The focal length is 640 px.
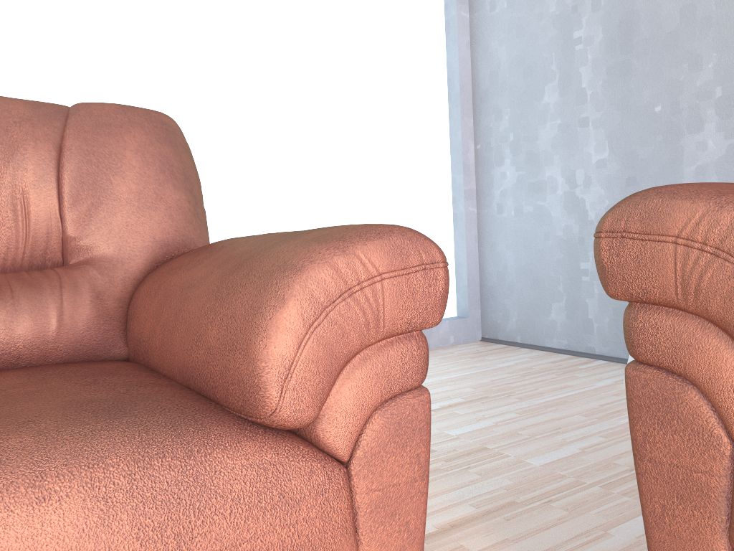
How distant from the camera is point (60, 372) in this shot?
37.2 inches

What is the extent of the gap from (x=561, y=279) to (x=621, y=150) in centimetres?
66

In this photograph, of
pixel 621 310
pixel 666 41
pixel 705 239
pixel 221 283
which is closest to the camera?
pixel 705 239

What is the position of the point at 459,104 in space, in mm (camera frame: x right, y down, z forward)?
(498, -924, 3437)

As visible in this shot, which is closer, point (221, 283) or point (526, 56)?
point (221, 283)

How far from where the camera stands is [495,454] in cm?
174

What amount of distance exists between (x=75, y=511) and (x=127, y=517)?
0.04m

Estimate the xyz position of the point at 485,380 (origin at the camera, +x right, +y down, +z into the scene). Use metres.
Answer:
(0.48, 0.43, 2.60)

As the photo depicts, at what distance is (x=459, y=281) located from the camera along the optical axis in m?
3.54

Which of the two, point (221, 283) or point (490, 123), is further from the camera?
point (490, 123)

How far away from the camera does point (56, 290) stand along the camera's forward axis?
1041 millimetres

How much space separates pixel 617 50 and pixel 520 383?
4.84 ft

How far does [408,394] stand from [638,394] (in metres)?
0.28

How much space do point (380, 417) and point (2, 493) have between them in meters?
0.39

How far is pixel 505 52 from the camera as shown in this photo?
325 cm

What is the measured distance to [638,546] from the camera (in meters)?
1.20

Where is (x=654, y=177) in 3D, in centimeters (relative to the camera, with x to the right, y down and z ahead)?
(118, -40, 261)

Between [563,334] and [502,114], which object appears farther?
[502,114]

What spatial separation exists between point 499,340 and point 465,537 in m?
2.23

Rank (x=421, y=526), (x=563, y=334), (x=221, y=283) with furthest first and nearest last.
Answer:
(x=563, y=334)
(x=221, y=283)
(x=421, y=526)

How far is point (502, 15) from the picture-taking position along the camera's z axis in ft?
10.7

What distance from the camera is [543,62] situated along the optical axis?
3.05 metres

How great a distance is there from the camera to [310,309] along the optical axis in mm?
689
